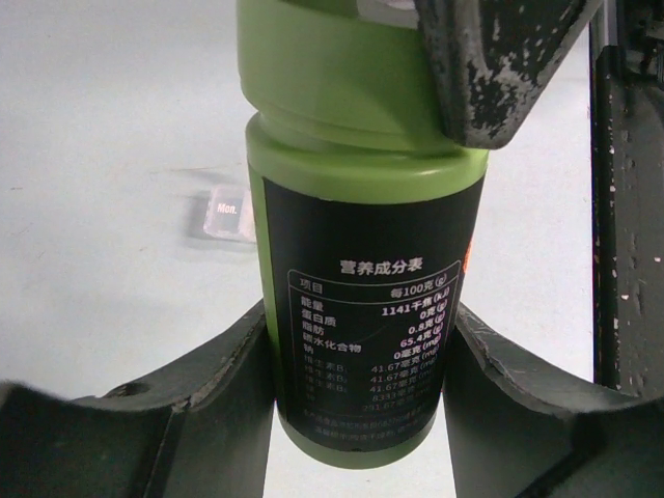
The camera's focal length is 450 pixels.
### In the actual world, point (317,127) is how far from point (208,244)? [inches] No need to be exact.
12 inches.

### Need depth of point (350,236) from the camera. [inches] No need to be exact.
3 inches.

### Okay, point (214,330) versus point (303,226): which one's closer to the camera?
Point (303,226).

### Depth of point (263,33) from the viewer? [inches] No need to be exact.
3 inches.

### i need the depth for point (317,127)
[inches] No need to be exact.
3 inches.

